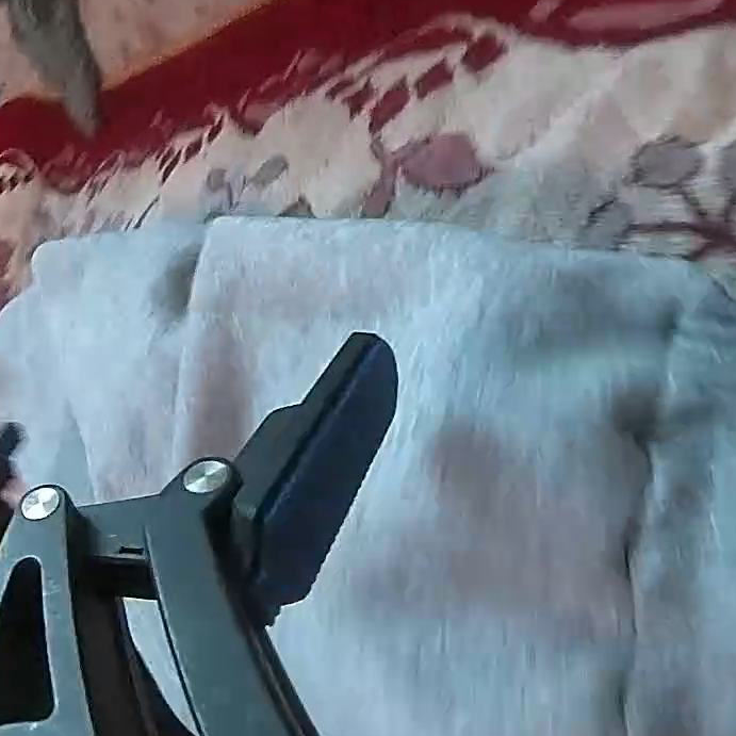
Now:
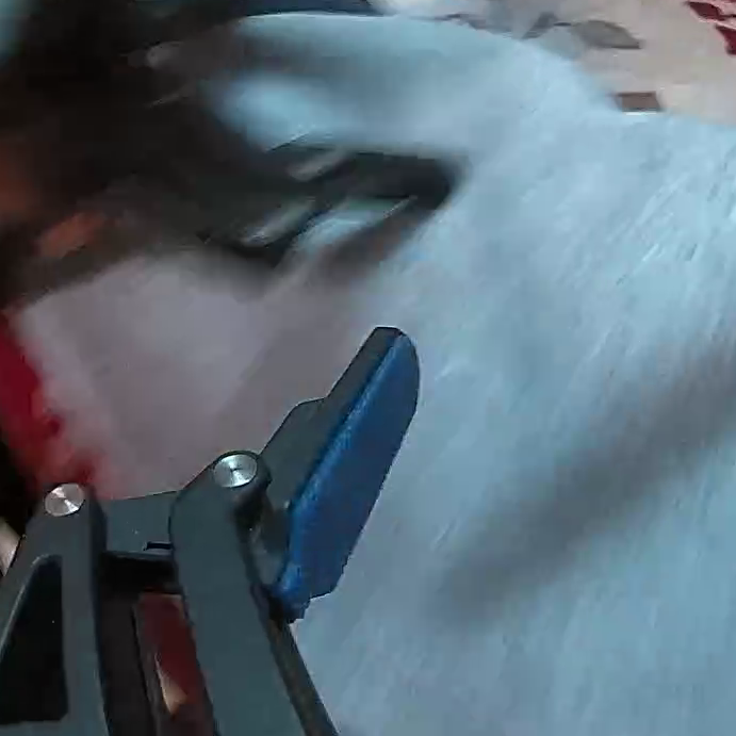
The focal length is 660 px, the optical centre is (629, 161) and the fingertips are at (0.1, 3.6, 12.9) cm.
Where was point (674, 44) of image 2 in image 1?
[312, 142]
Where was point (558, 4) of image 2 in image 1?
[250, 163]
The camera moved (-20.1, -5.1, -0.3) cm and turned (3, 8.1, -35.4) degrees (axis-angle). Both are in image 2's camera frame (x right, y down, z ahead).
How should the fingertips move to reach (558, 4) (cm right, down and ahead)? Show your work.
Same point in image 1: (250, 163)
Lens distortion: too large to triangulate
Depth ~ 32.0 cm
Right of the camera ~ -3.5 cm
Down from the camera ~ -7.8 cm
From the fingertips = (right, down, depth) - fingertips = (-3.5, -7.8, 32.0) - (0.1, 3.6, 12.9) = (-3.6, -11.4, 19.1) cm
If I closed now, would that point be between the fingertips? no
